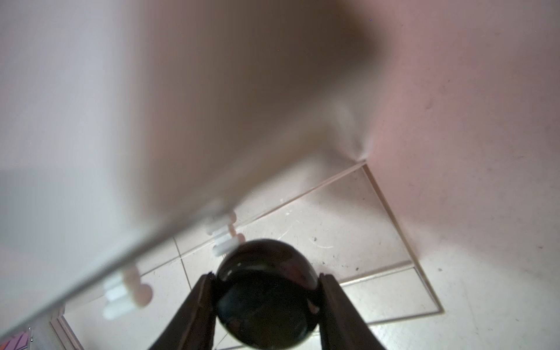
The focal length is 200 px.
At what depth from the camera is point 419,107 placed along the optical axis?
0.12 m

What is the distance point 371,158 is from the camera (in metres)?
0.14

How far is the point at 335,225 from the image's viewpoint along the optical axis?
0.483 feet

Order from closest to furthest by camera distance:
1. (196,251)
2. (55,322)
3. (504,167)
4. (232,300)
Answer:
(232,300)
(504,167)
(196,251)
(55,322)

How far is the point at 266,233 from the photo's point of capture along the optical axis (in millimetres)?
173

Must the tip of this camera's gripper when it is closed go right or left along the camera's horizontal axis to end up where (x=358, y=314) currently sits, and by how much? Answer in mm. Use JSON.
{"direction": "right", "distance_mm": 27}

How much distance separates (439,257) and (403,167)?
55 millimetres

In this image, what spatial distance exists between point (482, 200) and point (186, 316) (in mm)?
158

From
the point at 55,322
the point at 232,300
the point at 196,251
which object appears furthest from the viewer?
the point at 55,322

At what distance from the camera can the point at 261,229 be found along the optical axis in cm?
17.5

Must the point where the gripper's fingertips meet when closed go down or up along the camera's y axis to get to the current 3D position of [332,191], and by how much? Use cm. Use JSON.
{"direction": "up", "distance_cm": 3.9}

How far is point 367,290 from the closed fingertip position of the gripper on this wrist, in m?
0.08

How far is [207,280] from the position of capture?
82 millimetres

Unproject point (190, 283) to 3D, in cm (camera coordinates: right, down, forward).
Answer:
(-9.0, 11.2, 21.7)

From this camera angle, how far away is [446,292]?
0.391 feet

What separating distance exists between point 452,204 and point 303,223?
0.09 meters

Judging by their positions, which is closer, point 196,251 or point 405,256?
point 405,256

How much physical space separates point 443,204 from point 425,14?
10.9cm

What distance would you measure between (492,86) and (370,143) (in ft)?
0.21

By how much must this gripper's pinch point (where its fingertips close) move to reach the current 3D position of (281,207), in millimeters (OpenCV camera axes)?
(8, -25, 71)

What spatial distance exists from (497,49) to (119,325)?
0.47m

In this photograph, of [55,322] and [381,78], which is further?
[55,322]

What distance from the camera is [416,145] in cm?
12.4

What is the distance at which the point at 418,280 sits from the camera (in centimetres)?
12.5

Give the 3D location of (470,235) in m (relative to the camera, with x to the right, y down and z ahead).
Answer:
(0.116, 0.033, 0.114)

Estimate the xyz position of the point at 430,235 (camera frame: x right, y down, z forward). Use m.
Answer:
(0.099, 0.035, 0.122)
